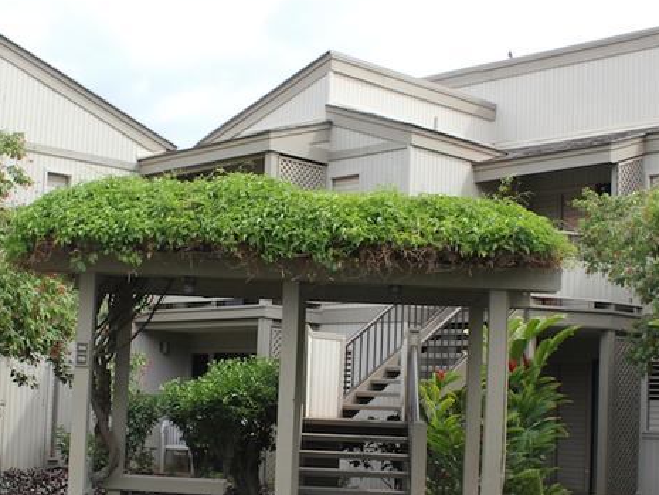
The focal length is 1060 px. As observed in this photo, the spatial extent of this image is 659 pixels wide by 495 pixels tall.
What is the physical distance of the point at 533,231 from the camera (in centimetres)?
1014

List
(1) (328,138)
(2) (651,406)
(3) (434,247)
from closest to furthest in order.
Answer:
(3) (434,247), (2) (651,406), (1) (328,138)

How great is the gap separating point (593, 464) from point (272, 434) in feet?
21.9

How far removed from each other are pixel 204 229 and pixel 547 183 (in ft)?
34.6

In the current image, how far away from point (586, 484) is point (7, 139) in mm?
10809

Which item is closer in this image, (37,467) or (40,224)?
(40,224)

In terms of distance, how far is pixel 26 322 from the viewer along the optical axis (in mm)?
13139

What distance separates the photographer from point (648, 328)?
1453cm

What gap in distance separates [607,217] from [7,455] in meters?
10.5

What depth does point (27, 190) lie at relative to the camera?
18.6 metres

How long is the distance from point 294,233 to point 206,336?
1204cm

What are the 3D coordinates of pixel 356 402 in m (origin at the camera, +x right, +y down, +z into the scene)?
(0.37, 2.19, 14.90)

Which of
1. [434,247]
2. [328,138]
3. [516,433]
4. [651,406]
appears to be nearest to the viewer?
[434,247]

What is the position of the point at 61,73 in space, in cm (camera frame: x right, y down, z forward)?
(-500, -325, 1955)

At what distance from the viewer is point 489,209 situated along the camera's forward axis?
33.5 feet

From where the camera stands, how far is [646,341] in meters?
14.5

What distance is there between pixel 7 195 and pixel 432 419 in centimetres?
629

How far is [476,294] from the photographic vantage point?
11765 mm

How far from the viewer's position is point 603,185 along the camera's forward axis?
726 inches

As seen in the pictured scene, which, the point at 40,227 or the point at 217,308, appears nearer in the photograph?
the point at 40,227

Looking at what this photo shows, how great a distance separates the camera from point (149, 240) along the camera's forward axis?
10.0 meters

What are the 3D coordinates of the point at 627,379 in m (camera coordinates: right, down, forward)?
(4.55, 2.04, 16.55)
